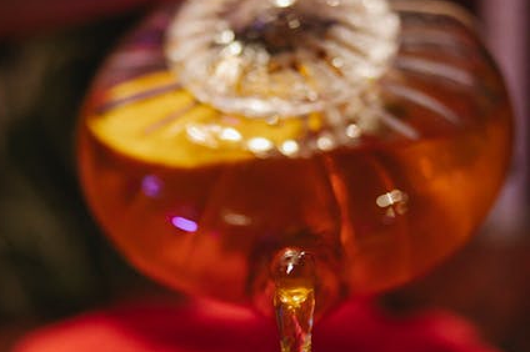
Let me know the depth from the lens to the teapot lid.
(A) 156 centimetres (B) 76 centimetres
(B) 76 centimetres
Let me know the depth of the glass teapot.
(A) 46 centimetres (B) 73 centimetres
(B) 73 centimetres
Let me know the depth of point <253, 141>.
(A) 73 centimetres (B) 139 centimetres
(A) 73 centimetres
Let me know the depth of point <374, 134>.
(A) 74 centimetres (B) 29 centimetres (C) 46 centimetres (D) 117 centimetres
(A) 74 centimetres
